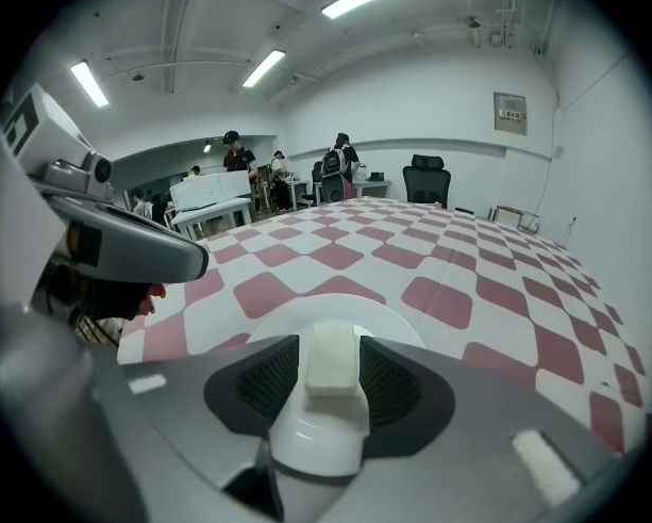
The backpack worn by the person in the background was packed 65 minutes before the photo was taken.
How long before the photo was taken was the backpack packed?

The backpack was packed 65 minutes before the photo was taken.

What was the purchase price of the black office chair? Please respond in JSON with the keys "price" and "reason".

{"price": null, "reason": "The purchase price cannot be determined from the photo."}

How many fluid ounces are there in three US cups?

There are 24 US fluid ounces in three US cups.

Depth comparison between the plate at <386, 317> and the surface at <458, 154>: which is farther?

the surface at <458, 154>

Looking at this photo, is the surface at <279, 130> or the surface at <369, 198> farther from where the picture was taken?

the surface at <279, 130>

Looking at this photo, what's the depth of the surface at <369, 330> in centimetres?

around 14.1 cm

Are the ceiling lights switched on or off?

The ceiling lights are switched on.

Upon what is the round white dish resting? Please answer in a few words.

On the checkered tablecloth.

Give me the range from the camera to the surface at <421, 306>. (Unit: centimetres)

around 16.3 cm

